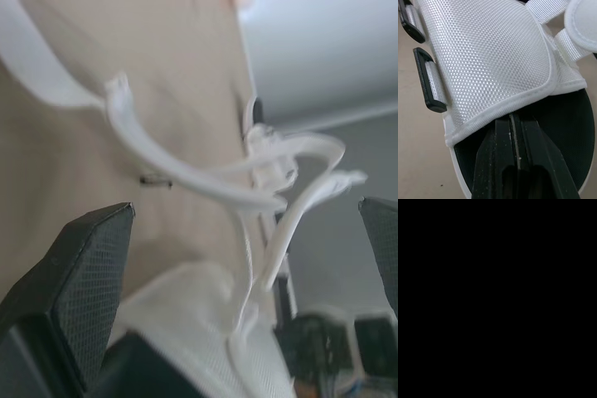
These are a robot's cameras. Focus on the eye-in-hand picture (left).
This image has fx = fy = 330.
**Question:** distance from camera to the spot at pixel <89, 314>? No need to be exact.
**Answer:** It's roughly 69 mm from the lens.

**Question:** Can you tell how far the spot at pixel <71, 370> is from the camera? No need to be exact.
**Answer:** 62 mm, roughly.

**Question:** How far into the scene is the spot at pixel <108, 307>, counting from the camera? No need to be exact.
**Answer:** Approximately 79 mm.

